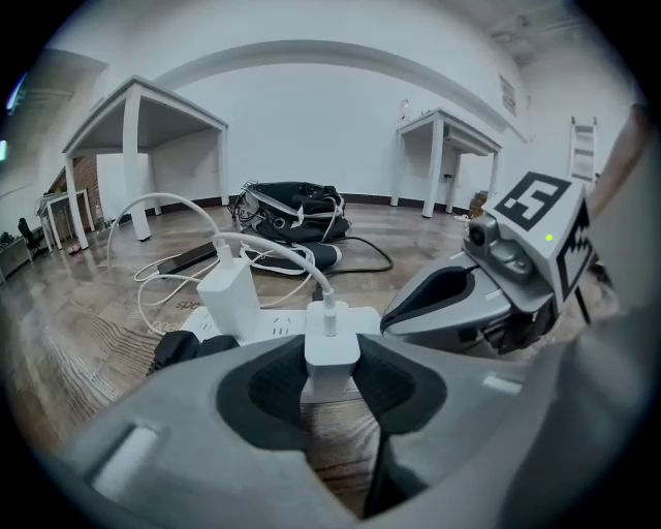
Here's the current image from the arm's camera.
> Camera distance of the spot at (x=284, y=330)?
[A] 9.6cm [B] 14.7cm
B
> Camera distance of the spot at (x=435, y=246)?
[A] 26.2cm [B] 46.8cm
B
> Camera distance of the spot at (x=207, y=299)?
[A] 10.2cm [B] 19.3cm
A
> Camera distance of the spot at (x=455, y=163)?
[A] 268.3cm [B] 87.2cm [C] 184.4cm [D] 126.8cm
D
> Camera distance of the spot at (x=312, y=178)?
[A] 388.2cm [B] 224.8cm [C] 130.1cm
C
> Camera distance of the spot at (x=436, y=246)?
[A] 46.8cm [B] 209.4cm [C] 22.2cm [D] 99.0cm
A
